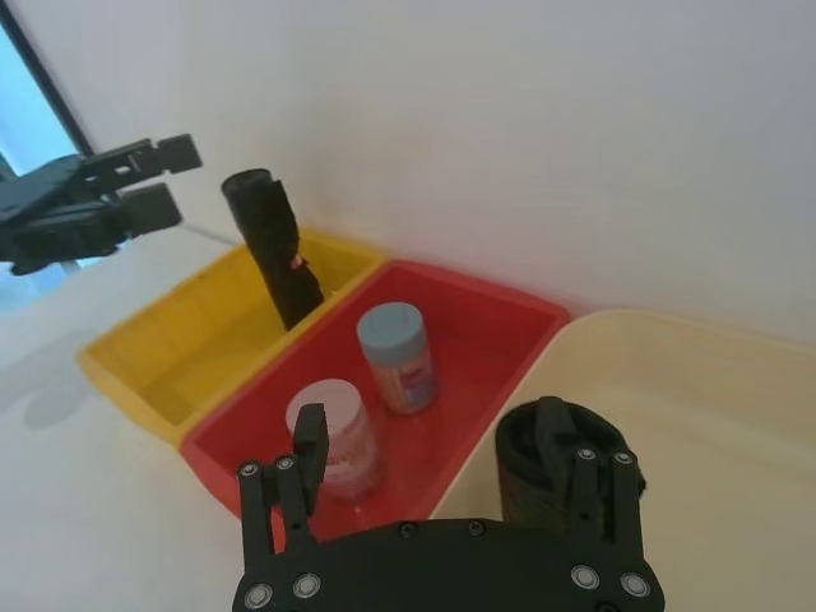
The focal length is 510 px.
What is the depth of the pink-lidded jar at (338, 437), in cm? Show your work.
Real size ≈ 8.3 cm
Edge pixels: (308, 385), (369, 488)
Apparent size = sqrt((369 - 308)^2 + (488 - 385)^2) = 120 px
Distance from the camera = focal length * real size / apparent size = 510 * 8.3 / 120 = 35.3 cm
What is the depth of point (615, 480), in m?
0.14
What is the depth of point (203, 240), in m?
0.72
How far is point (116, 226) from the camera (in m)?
0.22
